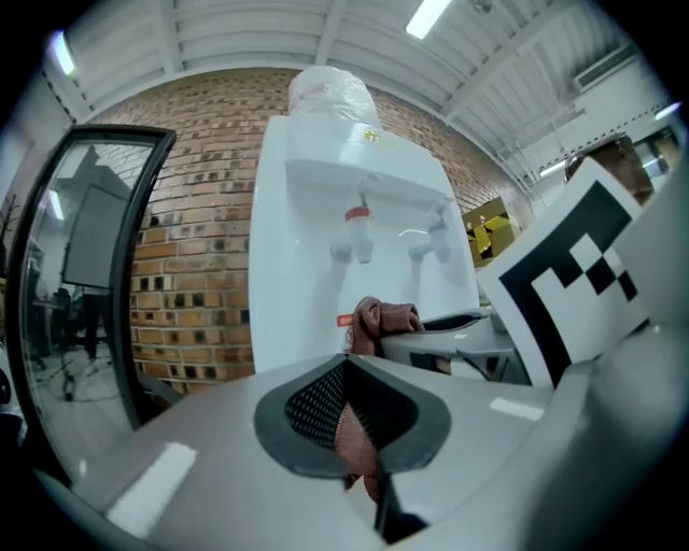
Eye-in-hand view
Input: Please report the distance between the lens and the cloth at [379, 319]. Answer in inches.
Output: 5.8 inches
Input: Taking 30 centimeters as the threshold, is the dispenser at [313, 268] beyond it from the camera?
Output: no
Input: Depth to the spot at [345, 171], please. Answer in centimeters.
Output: 16.5 centimeters
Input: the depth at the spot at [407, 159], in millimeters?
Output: 197 millimeters
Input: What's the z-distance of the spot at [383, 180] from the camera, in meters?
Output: 0.183 meters
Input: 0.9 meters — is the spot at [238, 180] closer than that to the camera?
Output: yes
